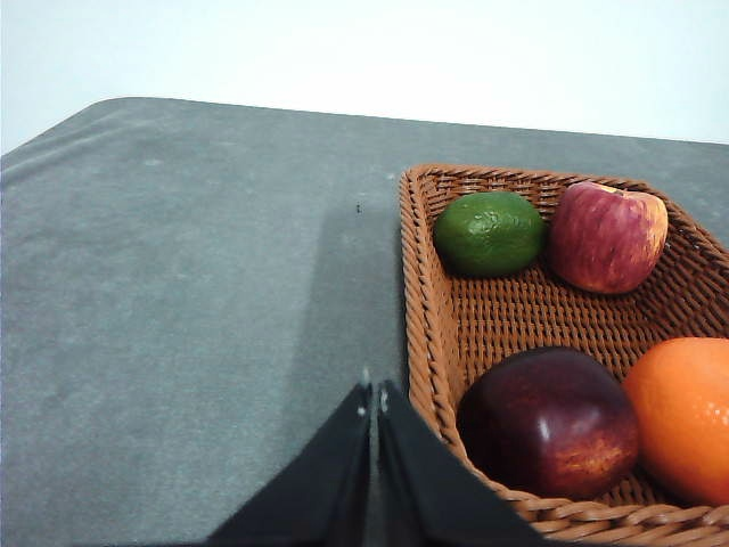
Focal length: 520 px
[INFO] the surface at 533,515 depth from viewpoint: 16.4cm
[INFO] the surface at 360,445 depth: 9.5cm
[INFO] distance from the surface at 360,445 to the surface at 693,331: 28.1cm
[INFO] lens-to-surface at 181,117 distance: 65.0cm
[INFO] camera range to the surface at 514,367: 21.2cm
